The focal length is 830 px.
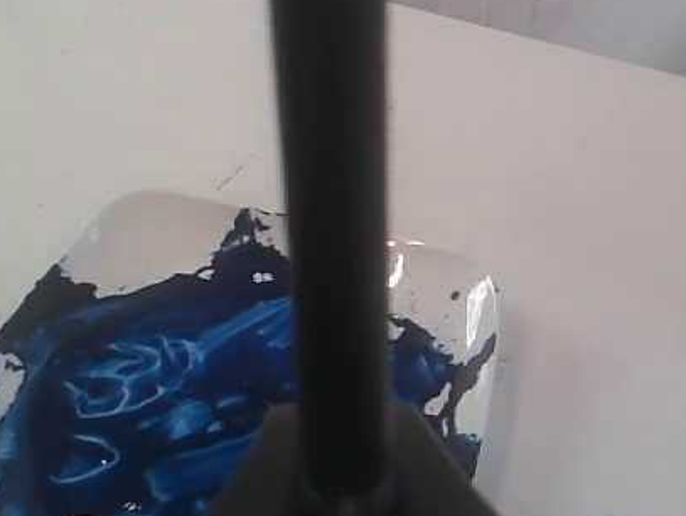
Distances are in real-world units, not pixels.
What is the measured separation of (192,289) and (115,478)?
11.9 cm

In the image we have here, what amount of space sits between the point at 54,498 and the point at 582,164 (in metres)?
0.377

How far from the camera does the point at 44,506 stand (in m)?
0.363

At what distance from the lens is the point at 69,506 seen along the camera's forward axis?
36.3 cm

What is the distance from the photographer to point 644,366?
0.425 meters

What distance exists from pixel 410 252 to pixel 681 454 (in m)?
0.171

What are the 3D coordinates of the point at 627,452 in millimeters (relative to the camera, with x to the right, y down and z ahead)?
(131, 89, 387)

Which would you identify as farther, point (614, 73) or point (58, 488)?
point (614, 73)

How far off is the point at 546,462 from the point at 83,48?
0.495 m

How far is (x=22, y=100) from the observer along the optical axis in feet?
2.013

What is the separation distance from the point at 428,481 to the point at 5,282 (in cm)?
43.0

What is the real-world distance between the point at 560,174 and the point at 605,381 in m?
0.170

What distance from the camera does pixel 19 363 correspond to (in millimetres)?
421

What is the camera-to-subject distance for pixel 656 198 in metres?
0.523

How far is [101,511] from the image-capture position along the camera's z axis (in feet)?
1.184

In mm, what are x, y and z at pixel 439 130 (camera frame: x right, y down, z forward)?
(67, -89, 580)

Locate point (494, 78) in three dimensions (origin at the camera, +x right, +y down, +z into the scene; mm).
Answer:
(115, -136, 630)

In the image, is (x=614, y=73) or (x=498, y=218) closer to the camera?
(x=498, y=218)

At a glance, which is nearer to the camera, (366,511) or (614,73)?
(366,511)

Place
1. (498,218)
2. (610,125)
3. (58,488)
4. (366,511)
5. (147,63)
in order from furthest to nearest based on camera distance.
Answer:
(147,63) > (610,125) > (498,218) > (58,488) > (366,511)

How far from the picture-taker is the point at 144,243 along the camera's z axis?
1.591ft

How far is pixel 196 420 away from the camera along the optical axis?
394 mm

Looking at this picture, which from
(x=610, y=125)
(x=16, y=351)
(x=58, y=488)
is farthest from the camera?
(x=610, y=125)
